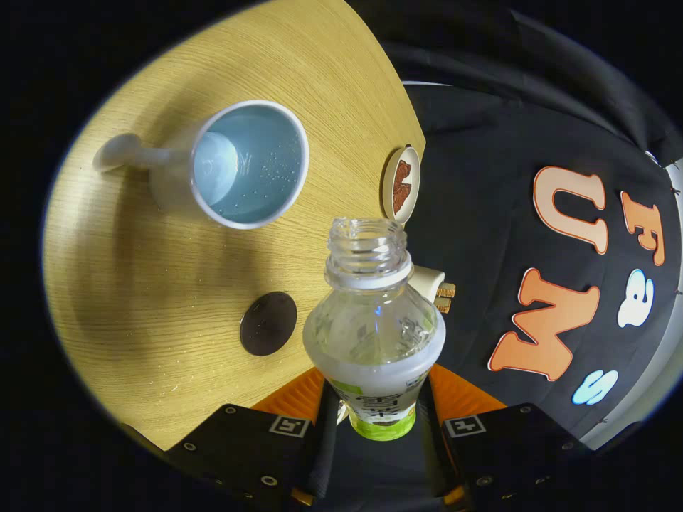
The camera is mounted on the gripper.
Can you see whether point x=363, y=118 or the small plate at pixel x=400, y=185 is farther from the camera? the small plate at pixel x=400, y=185
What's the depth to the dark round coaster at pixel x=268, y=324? 27.2 cm
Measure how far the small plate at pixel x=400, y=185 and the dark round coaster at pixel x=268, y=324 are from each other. 44.2 cm
